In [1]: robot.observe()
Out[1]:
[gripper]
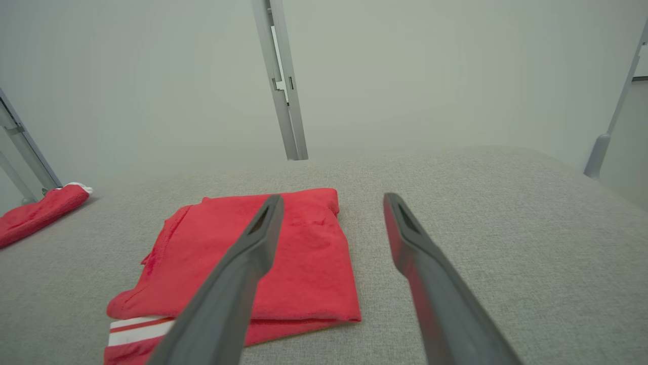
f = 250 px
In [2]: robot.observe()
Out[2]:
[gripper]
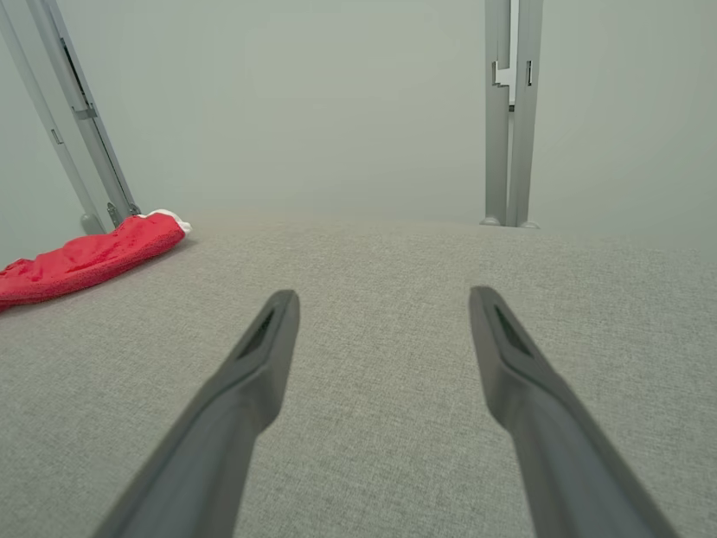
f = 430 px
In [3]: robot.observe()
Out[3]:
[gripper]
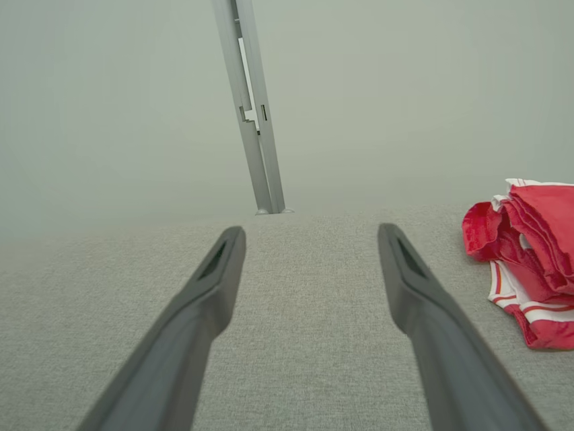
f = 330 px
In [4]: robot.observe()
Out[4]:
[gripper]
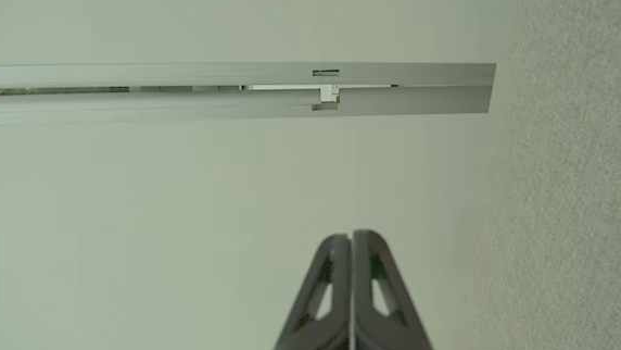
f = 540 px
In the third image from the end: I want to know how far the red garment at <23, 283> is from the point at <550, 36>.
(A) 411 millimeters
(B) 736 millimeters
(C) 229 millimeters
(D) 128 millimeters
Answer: B
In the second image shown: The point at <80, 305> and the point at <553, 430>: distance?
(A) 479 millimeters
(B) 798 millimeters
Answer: A
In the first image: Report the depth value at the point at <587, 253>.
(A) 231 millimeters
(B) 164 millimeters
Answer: A
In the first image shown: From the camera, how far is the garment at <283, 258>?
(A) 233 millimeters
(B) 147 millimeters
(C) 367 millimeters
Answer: A
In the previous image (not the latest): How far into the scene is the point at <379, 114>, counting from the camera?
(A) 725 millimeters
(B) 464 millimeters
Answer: A
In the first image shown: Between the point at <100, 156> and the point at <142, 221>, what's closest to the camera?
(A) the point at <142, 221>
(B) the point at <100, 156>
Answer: A
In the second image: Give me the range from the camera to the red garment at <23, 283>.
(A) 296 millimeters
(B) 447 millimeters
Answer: B
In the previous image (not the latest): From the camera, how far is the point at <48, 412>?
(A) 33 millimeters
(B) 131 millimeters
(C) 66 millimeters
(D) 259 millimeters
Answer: D
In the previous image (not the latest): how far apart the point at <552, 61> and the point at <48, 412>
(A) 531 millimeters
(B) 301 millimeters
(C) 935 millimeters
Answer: C
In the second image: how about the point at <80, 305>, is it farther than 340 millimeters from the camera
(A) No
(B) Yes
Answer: B
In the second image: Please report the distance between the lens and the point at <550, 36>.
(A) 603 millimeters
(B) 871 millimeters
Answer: A
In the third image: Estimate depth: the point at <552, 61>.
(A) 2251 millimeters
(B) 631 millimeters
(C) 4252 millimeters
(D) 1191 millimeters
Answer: B
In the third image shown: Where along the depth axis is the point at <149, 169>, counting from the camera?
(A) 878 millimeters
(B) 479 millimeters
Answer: A
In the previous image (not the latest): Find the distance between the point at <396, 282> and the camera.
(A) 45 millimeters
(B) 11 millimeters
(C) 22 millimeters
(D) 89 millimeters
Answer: D
